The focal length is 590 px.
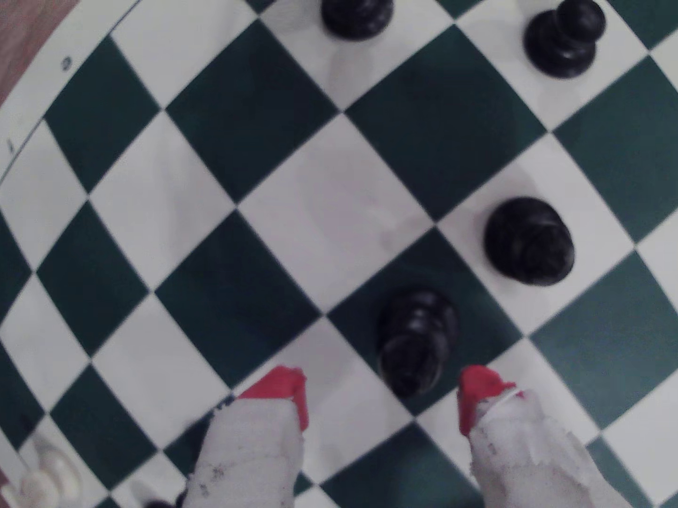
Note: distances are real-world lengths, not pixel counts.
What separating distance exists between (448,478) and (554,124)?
102 mm

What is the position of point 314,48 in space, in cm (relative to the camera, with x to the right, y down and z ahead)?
(-0.8, -5.5, 14.6)

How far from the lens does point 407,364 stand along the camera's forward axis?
0.11 meters

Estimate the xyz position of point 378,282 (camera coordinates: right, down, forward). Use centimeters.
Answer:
(1.0, 0.7, 15.0)

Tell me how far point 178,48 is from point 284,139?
0.04 metres

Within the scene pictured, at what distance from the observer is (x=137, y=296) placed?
0.541 feet

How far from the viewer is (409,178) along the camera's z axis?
0.476 ft

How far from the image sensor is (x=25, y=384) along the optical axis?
0.18 meters

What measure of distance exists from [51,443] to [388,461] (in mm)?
131

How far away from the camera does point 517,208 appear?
0.434ft

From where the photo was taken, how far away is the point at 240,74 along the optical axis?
151 mm

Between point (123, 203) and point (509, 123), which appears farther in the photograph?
point (123, 203)

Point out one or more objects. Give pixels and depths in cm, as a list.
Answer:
- black bishop (416, 337): 12.0 cm

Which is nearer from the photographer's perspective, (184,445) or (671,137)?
(671,137)

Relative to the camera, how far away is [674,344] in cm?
13.5

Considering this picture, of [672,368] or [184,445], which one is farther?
[184,445]

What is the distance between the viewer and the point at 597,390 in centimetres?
14.1

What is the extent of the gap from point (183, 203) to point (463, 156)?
7.8 cm
